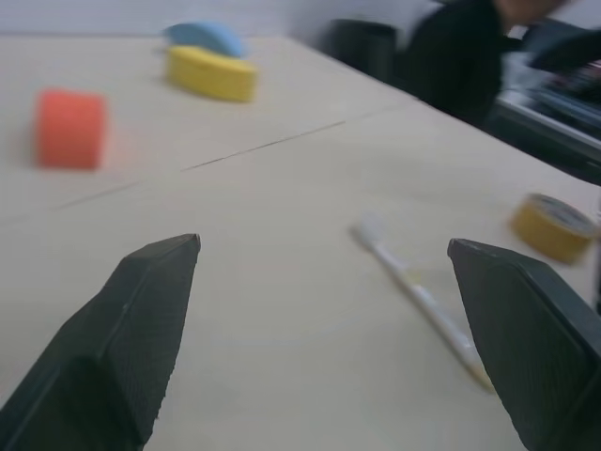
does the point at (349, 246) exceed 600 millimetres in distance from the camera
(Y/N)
N
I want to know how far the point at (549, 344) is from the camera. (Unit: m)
0.062 metres
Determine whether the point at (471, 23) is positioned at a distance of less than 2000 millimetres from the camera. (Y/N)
Y
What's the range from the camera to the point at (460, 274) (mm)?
94 millimetres
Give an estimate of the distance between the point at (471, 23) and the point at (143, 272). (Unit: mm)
1048 millimetres
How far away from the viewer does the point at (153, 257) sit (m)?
0.075 metres
